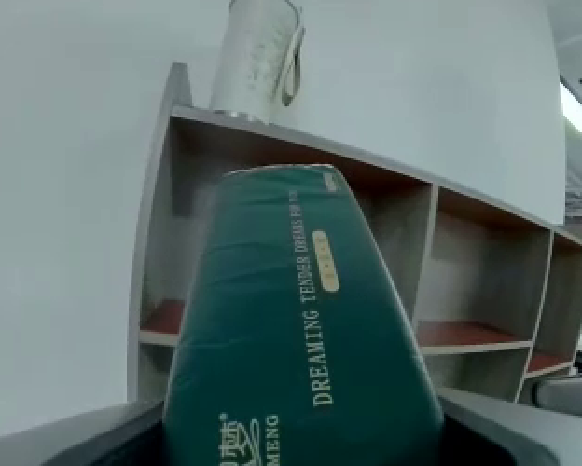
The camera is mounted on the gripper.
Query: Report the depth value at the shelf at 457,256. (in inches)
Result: approx. 19.4 inches
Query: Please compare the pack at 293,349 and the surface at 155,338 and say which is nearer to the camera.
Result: the pack at 293,349
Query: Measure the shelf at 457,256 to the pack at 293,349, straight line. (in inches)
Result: approx. 20.3 inches
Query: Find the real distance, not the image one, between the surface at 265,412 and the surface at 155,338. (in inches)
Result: approx. 8.1 inches
